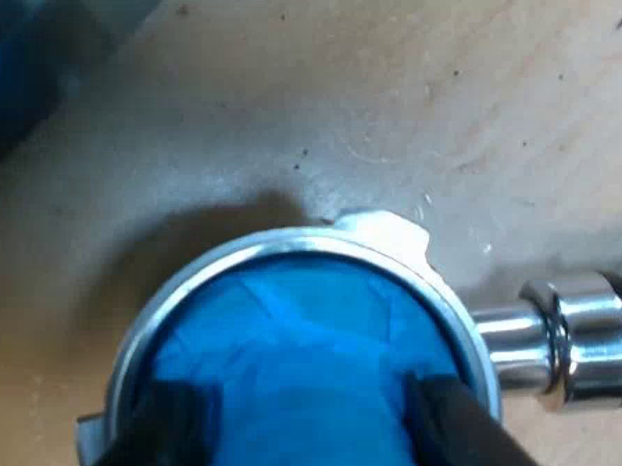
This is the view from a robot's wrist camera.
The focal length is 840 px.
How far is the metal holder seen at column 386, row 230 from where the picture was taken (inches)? Roughly 5.2 in.
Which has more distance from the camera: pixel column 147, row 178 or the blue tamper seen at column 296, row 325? Pixel column 147, row 178.
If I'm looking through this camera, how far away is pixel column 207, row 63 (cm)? Roughly 13.9 cm.
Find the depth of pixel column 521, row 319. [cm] Roughly 13.9 cm.
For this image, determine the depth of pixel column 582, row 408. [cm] Roughly 14.0 cm.
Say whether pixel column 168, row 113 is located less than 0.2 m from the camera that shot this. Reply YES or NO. YES.
